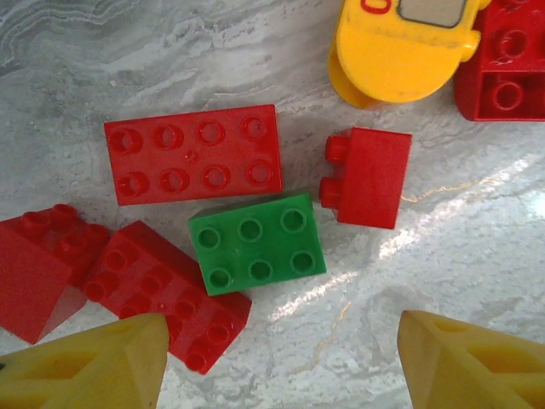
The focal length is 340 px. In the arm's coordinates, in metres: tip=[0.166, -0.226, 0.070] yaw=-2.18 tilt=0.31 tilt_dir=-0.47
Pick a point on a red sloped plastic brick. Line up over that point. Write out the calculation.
Red sloped plastic brick: pixel (34, 277)
Where the gripper would land: (285, 284)
Error right in the picture ≈ -0.092 m
Error up in the picture ≈ 0.005 m
Picture right, in the arm's axes = (cos(yaw), sin(yaw)) = (cos(-2.18), sin(-2.18)) = (-0.572, -0.820)
Picture up, in the arm's axes = (-sin(yaw), cos(yaw)) = (0.820, -0.572)
Move = error right * picture right + error up * picture up = -0.092 * (-0.572, -0.820) + 0.005 * (0.820, -0.572) = (0.057, 0.073) m
Target = tip + move = (0.166, -0.226) + (0.057, 0.073) = (0.223, -0.153) m
Distance to move = sqrt(0.057^2 + 0.073^2) = 0.093 m
Already lined up (within 0.02 m)? 0.093 >= 0.02, so no
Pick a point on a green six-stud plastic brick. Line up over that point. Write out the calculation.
Green six-stud plastic brick: pixel (255, 243)
Where the gripper would land: (285, 284)
Error right in the picture ≈ -0.011 m
Error up in the picture ≈ 0.016 m
Picture right, in the arm's axes = (cos(yaw), sin(yaw)) = (cos(-2.18), sin(-2.18)) = (-0.572, -0.820)
Picture up, in the arm's axes = (-sin(yaw), cos(yaw)) = (0.820, -0.572)
Move = error right * picture right + error up * picture up = -0.011 * (-0.572, -0.820) + 0.016 * (0.820, -0.572) = (0.019, 0.000) m
Target = tip + move = (0.166, -0.226) + (0.019, 0.000) = (0.185, -0.226) m
Distance to move = sqrt(0.019^2 + 0.000^2) = 0.019 m
Already lined up (within 0.02 m)? 0.019 < 0.02, so yes
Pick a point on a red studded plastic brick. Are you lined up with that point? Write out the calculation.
Red studded plastic brick: pixel (509, 77)
Where the gripper would land: (285, 284)
Error right in the picture ≈ 0.077 m
Error up in the picture ≈ 0.075 m
Picture right, in the arm's axes = (cos(yaw), sin(yaw)) = (cos(-2.18), sin(-2.18)) = (-0.572, -0.820)
Picture up, in the arm's axes = (-sin(yaw), cos(yaw)) = (0.820, -0.572)
Move = error right * picture right + error up * picture up = 0.077 * (-0.572, -0.820) + 0.075 * (0.820, -0.572) = (0.017, -0.106) m
Target = tip + move = (0.166, -0.226) + (0.017, -0.106) = (0.183, -0.332) m
Distance to move = sqrt(0.017^2 + (-0.106)^2) = 0.107 m
Lined up (within 0.02 m)? 0.107 >= 0.02, so no
